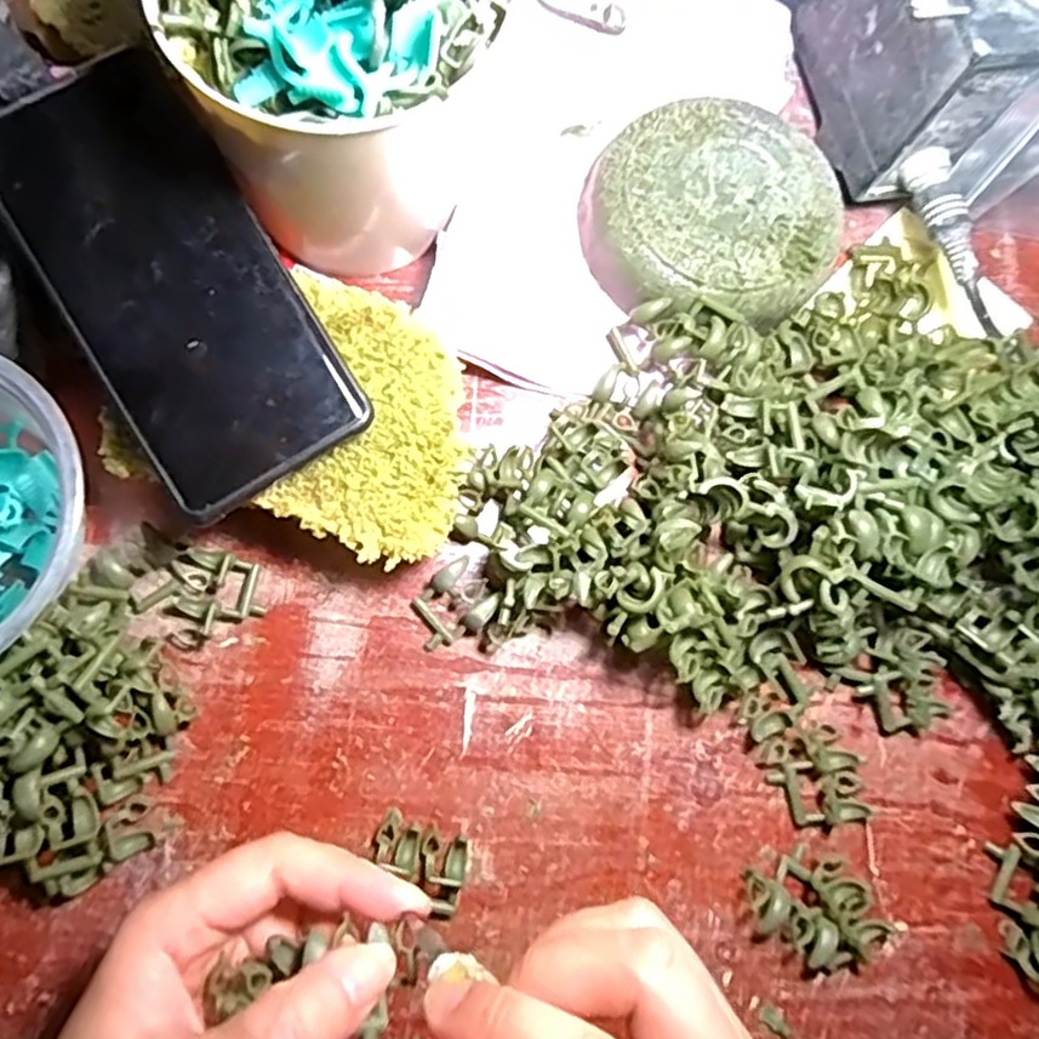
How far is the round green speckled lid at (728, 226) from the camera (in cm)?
34.2
